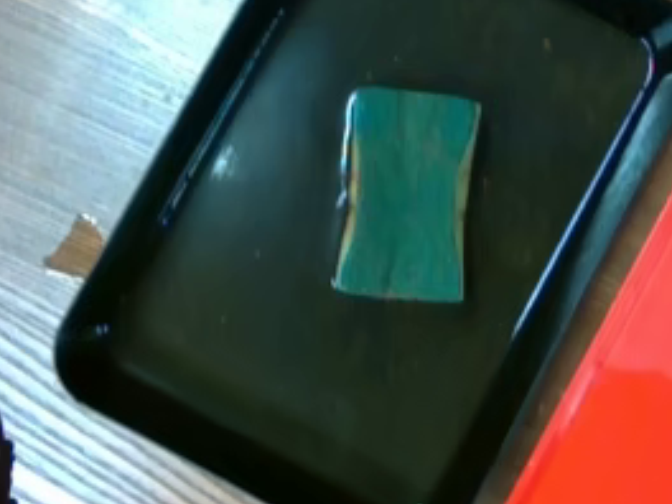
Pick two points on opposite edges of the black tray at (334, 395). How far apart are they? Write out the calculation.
Physical size ≈ 20.0 cm
Edges: (189, 100), (575, 308)
Size in the image = √((575 − 189)² + (308 − 100)²) = 438 px
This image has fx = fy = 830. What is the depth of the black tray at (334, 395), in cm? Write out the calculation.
Depth = focal length × physical size / size in the image = 830 × 20.0 / 438 = 37.9 cm
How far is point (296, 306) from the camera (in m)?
0.38
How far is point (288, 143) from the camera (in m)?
0.39
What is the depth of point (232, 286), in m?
0.38
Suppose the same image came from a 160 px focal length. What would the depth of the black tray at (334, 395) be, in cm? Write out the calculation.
Depth = focal length × physical size / size in the image = 160 × 20.0 / 438 = 7.3 cm
